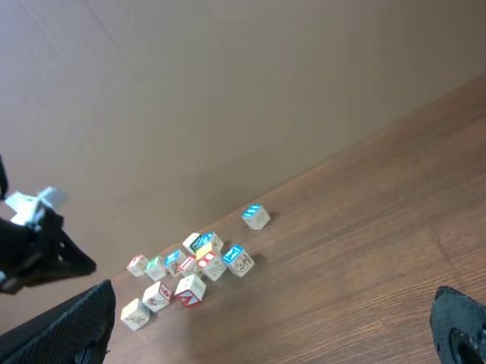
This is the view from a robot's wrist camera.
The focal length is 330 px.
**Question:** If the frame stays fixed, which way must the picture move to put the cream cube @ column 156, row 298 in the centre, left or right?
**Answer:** right

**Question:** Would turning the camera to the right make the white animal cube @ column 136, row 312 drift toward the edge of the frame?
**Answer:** yes

